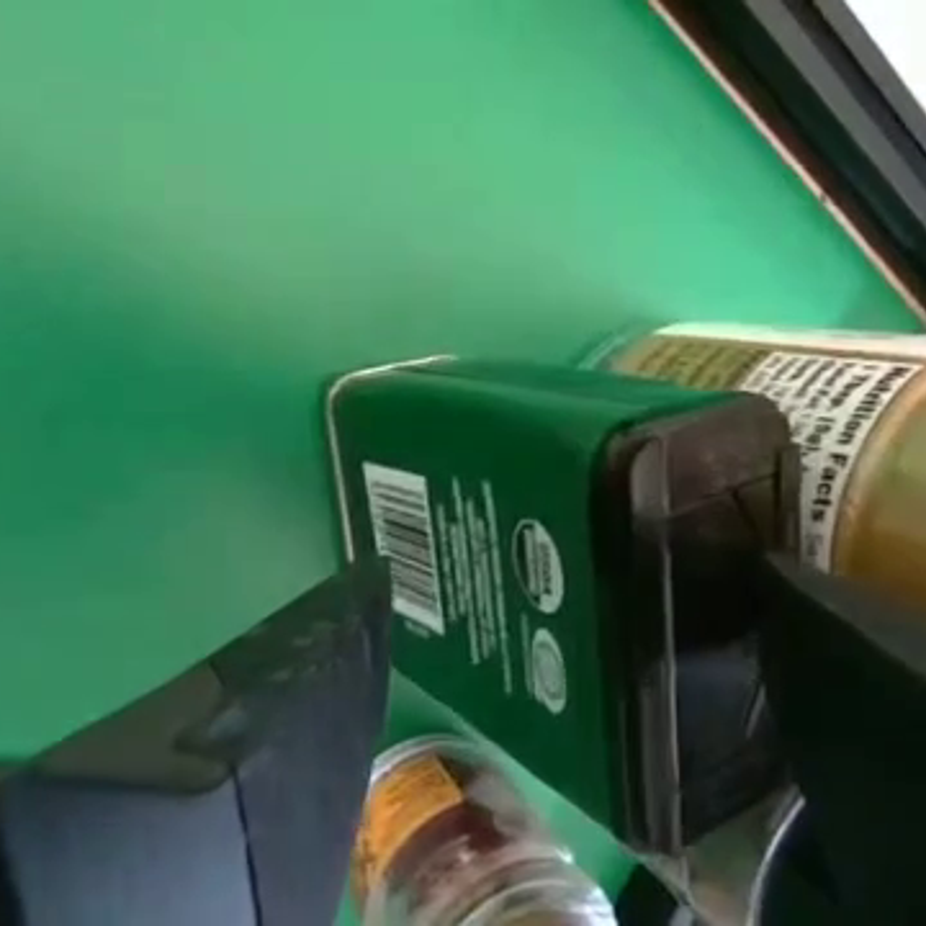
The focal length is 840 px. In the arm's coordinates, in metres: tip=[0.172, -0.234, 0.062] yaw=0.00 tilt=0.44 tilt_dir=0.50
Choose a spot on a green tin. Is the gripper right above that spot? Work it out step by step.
Green tin: pixel (520, 580)
Where the gripper would land: (576, 607)
Offset right in the picture ≈ -0.005 m
Offset up in the picture ≈ 0.002 m
Picture right, in the arm's axes = (cos(yaw), sin(yaw)) = (cos(0.00), sin(0.00)) = (1.000, 0.000)
Picture up, in the arm's axes = (-sin(yaw), cos(yaw)) = (0.000, 1.000)
Move = offset right · picture right + offset up · picture up = -0.005 · (1.000, 0.000) + 0.002 · (0.000, 1.000) = (-0.005, 0.002) m
Target = tip + move = (0.172, -0.234) + (-0.005, 0.002) = (0.167, -0.232) m
Distance to move = √((-0.005)² + 0.002²) = 0.005 m
Lined up (within 0.02 m)? 0.005 < 0.02, so yes
